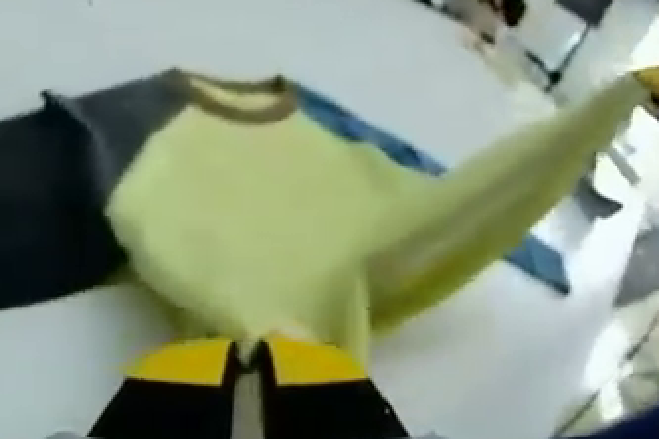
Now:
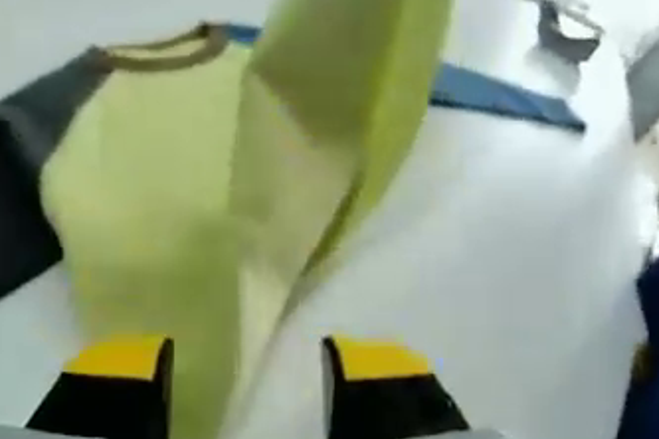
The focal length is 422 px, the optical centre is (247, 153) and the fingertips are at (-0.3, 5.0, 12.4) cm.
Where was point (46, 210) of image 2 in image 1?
[103, 234]
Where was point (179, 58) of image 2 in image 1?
[249, 111]
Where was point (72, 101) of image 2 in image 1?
[145, 126]
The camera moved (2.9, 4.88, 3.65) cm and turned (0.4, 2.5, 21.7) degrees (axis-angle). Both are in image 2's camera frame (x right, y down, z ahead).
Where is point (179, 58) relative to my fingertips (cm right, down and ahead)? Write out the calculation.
Match in image 1: (249, 111)
Lens distortion: small
Corrected for the turn = (249, 111) rotated by (-0.4, -2.5, -21.7) degrees = (216, 120)
Disparity in y = 120 − 58 = 62 px
Pixels from centre = 120 − 153 = -33 px
Depth = (focal length × move down − pixels from centre × move ahead) ÷ disparity = (422 × 4.88 − (-33) × 3.65) ÷ 62 = (2059.36 − (-120.45)) ÷ 62 = 2179.81 ÷ 62 = 35.2 cm
Right of the camera ≈ -5.9 cm
Down from the camera ≈ -8.1 cm
From the fingertips = (right, down, depth) − fingertips = (-5.9, -8.1, 35.2) − (-0.3, 5.0, 12.4) = (-5.6, -13.1, 22.8) cm
Between the fingers? no
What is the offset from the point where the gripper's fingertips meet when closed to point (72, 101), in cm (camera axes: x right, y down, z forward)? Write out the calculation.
Match in image 1: (145, 126)
Lens distortion: small
Corrected for the turn = (145, 126) rotated by (-0.4, -2.5, -21.7) degrees = (123, 172)
Disparity in y = 172 − 101 = 71 px
Pixels from centre = 172 − 153 = 19 px
Depth = (focal length × move down − pixels from centre × move ahead) ÷ disparity = (422 × 4.88 − 19 × 3.65) ÷ 71 = (2059.36 − 69.35) ÷ 71 = 1990.01 ÷ 71 = 28.0 cm
Right of the camera ≈ -12.4 cm
Down from the camera ≈ -3.7 cm
From the fingertips = (right, down, depth) − fingertips = (-12.4, -3.7, 28.0) − (-0.3, 5.0, 12.4) = (-12.1, -8.7, 15.6) cm
Between the fingers? no
